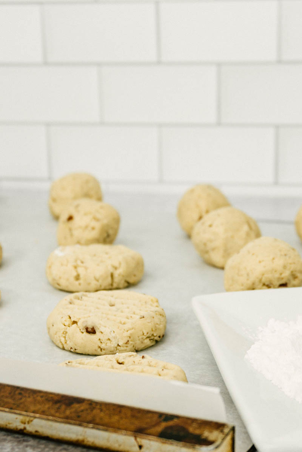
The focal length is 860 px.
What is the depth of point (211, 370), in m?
0.41
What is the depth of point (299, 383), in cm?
38.6
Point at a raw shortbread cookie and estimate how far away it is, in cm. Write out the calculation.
Pixel: (130, 365)
Edge pixels: (62, 362), (183, 370)
Size in the image = sqrt((183 - 62)^2 + (370 - 362)^2) = 121 px
Actual size: about 5.6 cm
Depth = focal length * actual size / size in the image = 860 * 5.6 / 121 = 39.8 cm
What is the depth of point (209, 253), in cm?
50.6
